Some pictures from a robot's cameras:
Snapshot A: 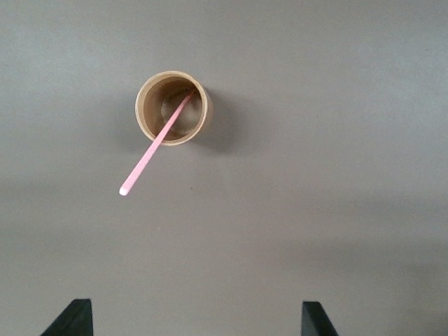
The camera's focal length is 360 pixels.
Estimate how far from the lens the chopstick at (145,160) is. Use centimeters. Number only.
37.0
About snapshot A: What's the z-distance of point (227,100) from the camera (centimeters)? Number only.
51.9
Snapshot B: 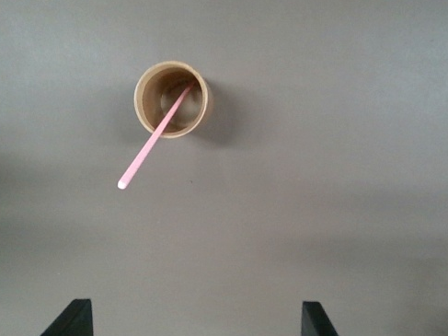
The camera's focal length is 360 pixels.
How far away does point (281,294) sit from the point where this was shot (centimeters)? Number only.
55.8
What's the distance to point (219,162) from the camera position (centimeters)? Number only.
52.6
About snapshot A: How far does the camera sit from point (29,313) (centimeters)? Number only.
57.9
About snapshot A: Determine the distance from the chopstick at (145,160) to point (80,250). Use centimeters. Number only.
27.8
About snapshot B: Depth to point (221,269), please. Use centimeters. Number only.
55.4
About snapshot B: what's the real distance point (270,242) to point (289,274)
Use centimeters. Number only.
6.2
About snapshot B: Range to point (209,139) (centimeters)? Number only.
52.1
